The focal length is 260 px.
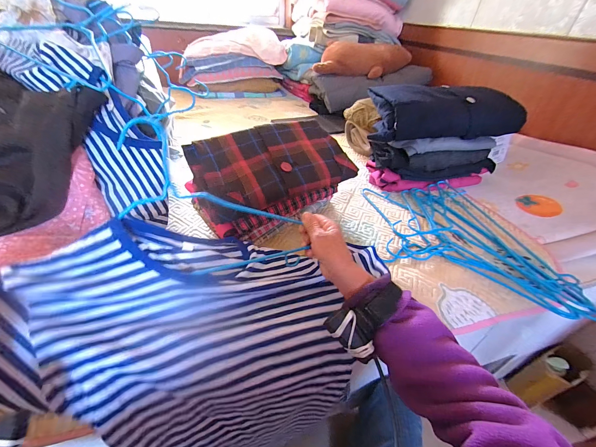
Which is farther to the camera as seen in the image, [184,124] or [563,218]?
[184,124]

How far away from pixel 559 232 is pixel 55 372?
3.243 feet

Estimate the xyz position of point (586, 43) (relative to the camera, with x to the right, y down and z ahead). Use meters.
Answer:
(0.911, -0.570, 0.827)

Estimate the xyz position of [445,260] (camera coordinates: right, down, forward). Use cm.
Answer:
(29.8, 7.5, 53.1)

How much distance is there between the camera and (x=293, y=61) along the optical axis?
1.492 m

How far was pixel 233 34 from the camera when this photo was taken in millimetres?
1561

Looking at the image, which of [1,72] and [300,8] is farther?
[300,8]

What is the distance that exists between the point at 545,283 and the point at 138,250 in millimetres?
677

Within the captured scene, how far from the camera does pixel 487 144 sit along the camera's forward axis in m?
0.731

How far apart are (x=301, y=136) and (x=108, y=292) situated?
42.6cm

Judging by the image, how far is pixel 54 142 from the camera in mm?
437

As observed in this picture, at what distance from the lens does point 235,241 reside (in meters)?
0.480

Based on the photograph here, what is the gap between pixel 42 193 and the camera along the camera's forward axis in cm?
44.9

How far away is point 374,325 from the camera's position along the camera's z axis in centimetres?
34.2

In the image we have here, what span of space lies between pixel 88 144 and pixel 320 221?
473mm

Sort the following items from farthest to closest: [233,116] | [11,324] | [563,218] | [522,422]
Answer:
[233,116]
[563,218]
[11,324]
[522,422]

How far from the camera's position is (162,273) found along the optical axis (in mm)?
359

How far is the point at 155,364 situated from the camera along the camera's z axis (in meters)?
0.334

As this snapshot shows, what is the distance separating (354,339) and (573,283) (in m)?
0.453

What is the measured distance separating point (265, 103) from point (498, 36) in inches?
42.78

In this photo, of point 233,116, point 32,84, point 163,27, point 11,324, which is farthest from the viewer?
point 163,27

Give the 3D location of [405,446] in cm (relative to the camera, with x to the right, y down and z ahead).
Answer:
(19.3, 40.0, 46.9)

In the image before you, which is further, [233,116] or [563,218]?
[233,116]
